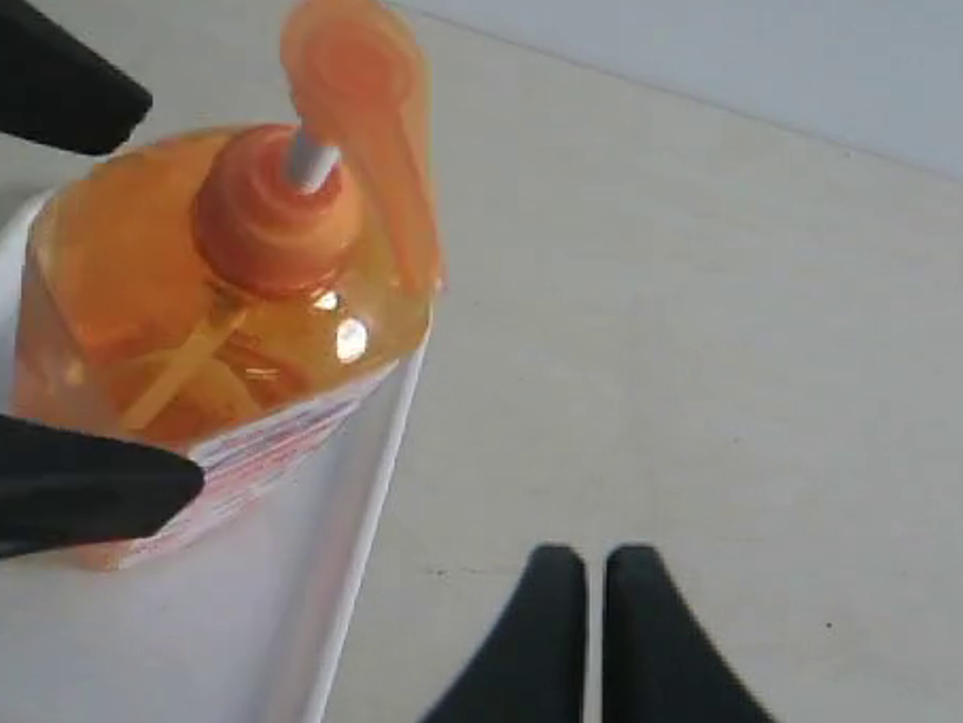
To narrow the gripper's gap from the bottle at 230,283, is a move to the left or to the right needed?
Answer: left
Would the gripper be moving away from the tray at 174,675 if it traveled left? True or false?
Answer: False
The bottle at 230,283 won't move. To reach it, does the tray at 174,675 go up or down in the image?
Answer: up
